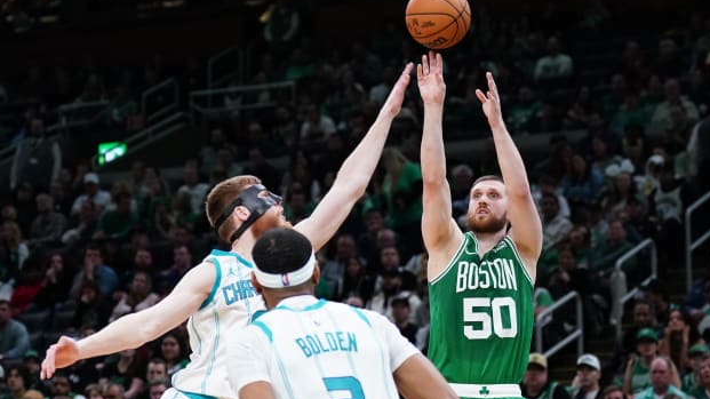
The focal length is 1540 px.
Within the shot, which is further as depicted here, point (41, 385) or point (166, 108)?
point (166, 108)

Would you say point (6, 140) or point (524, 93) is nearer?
point (524, 93)

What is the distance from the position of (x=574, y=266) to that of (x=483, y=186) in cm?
798

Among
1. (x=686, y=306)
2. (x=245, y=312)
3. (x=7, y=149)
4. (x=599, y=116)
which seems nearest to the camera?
(x=245, y=312)

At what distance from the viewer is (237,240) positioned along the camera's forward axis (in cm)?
748

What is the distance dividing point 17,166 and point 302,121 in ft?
15.8

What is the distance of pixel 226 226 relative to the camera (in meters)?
7.50

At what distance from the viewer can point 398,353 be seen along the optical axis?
5.44 metres

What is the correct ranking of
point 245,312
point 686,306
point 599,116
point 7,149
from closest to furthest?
point 245,312
point 686,306
point 599,116
point 7,149

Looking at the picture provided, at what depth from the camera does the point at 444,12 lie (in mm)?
9522

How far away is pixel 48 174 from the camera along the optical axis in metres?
24.6

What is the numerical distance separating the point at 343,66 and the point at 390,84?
1.62m

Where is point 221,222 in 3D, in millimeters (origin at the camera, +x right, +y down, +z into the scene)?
(-653, 112, 7505)

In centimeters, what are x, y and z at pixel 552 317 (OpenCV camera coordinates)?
(214, 128, 1661)

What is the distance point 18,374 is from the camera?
17308 mm

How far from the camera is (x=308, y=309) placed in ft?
17.9

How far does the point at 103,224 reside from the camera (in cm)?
2178

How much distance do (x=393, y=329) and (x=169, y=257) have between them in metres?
15.0

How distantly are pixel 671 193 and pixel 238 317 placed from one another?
11286 millimetres

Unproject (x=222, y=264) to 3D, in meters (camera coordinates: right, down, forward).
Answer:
(-0.64, 0.31, 7.41)

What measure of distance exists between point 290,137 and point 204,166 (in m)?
1.51

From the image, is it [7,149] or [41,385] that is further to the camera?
[7,149]

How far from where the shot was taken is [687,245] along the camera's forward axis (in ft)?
56.6
